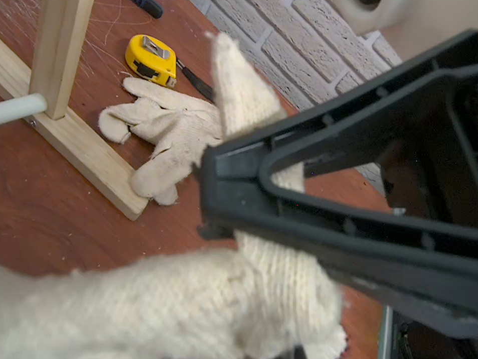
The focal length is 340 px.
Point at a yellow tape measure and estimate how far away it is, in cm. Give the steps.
Pixel: (150, 58)
Edges: (146, 79), (161, 41)
Apparent span = √((161 - 146)² + (79 - 41)²) = 41 px
Physical span ≈ 5.0 cm
Distance = focal length × physical span / apparent span = 340 × 5.0 / 41 = 41.5 cm
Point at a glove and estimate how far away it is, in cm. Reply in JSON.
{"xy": [177, 121], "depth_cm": 33.9}
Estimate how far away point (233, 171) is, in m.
0.075
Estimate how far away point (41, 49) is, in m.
0.234
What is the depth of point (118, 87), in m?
0.355
